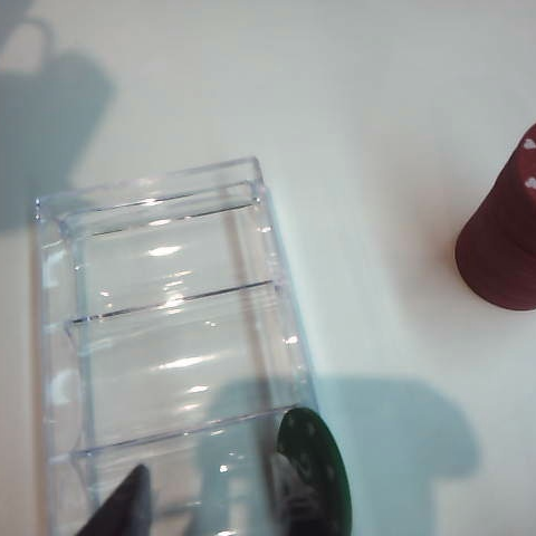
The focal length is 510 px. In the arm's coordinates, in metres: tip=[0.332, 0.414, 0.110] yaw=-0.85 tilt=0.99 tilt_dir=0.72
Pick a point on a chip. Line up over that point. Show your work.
Chip: pixel (314, 468)
Going straight down, the gripper lands at: (232, 479)
Offset right in the picture: about 0.022 m
Offset up in the picture: about 0.003 m
Picture right, in the arm's axes = (cos(yaw), sin(yaw)) = (cos(-0.85), sin(-0.85)) = (0.660, -0.751)
Picture up, in the arm's axes = (-sin(yaw), cos(yaw)) = (0.751, 0.660)
Move = offset right * picture right + offset up * picture up = 0.022 * (0.660, -0.751) + 0.003 * (0.751, 0.660) = (0.017, -0.015) m
New position = tip + move = (0.332, 0.414) + (0.017, -0.015) = (0.349, 0.399) m
Distance to move = sqrt(0.017^2 + (-0.015)^2) = 0.023 m
Lined up to begin with (within 0.02 m)? 0.023 >= 0.02, so no
